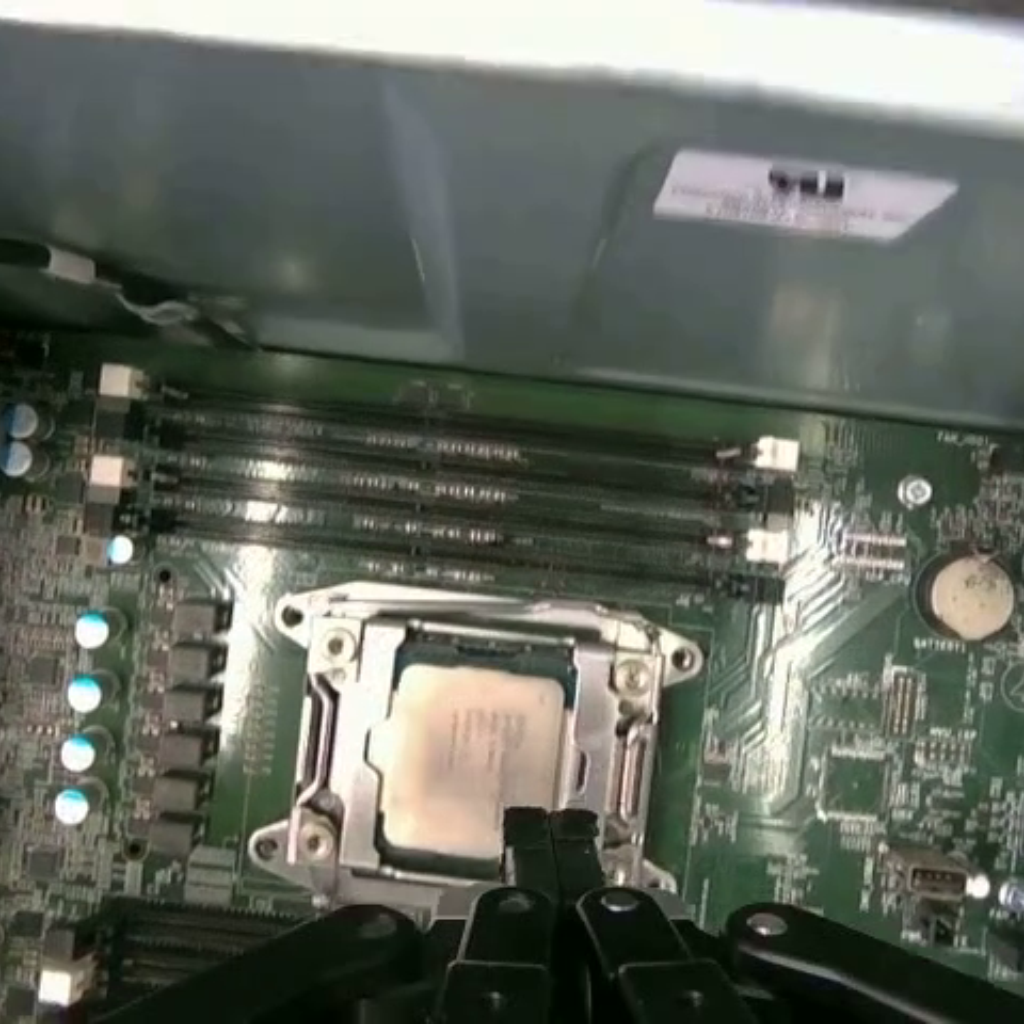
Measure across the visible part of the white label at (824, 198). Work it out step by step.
True span ≈ 3.0 cm
Endpoints: (667, 181), (930, 211)
Span in pixels = √((930 − 667)² + (211 − 181)²) = 265 px
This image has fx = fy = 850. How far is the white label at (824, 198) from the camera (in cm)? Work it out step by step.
Depth = focal length × true span / span in pixels = 850 × 3.0 / 265 = 9.6 cm
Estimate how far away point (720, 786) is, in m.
0.20
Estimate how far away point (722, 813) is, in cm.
20.3
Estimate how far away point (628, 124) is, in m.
0.08
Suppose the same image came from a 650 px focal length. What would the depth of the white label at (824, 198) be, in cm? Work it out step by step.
Depth = focal length × true span / span in pixels = 650 × 3.0 / 265 = 7.4 cm
